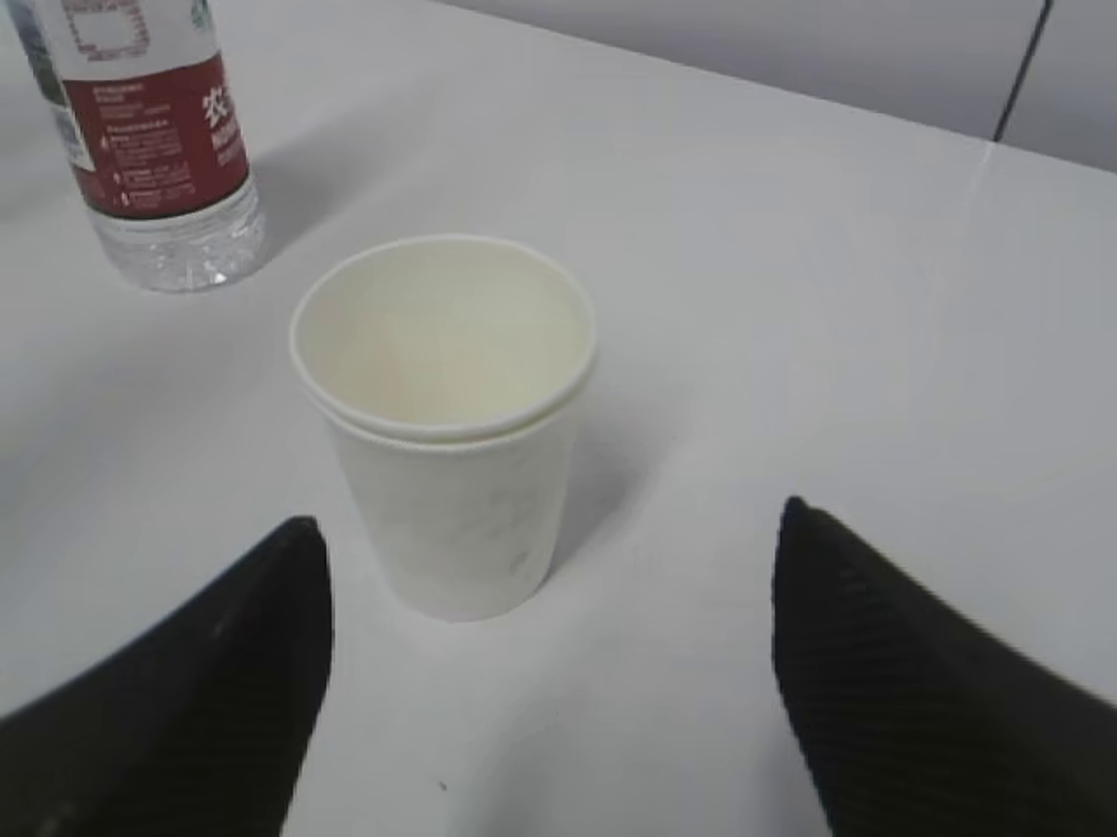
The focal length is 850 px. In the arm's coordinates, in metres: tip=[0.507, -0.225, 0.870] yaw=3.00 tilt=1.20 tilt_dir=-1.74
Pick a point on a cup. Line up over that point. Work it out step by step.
Cup: at (444, 349)
Spot straight below the gripper: (524, 833)
Gap right in the image ≈ -0.025 m
Gap up in the image ≈ 0.110 m
Image right, in the arm's axes = (cos(yaw), sin(yaw)) = (cos(3.00), sin(3.00)) = (-0.990, 0.141)
Image up, in the arm's axes = (-sin(yaw), cos(yaw)) = (-0.141, -0.990)
Move = gap right × image right + gap up × image up = -0.025 × (-0.990, 0.141) + 0.110 × (-0.141, -0.990) = (0.009, -0.112) m
New position = tip + move = (0.507, -0.225) + (0.009, -0.112) = (0.516, -0.337) m
Length of the move = √(0.009² + (-0.112)²) = 0.112 m
Lined up already (within 0.02 m)? 0.112 ≥ 0.02, so no
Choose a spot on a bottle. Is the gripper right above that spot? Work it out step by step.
Bottle: at (130, 70)
Spot straight below the gripper: (524, 833)
Gap right in the image ≈ -0.138 m
Gap up in the image ≈ 0.221 m
Image right, in the arm's axes = (cos(yaw), sin(yaw)) = (cos(3.00), sin(3.00)) = (-0.990, 0.141)
Image up, in the arm's axes = (-sin(yaw), cos(yaw)) = (-0.141, -0.990)
Move = gap right × image right + gap up × image up = -0.138 × (-0.990, 0.141) + 0.221 × (-0.141, -0.990) = (0.105, -0.238) m
New position = tip + move = (0.507, -0.225) + (0.105, -0.238) = (0.612, -0.463) m
Length of the move = √(0.105² + (-0.238)²) = 0.260 m
Lined up (within 0.02 m)? 0.260 ≥ 0.02, so no
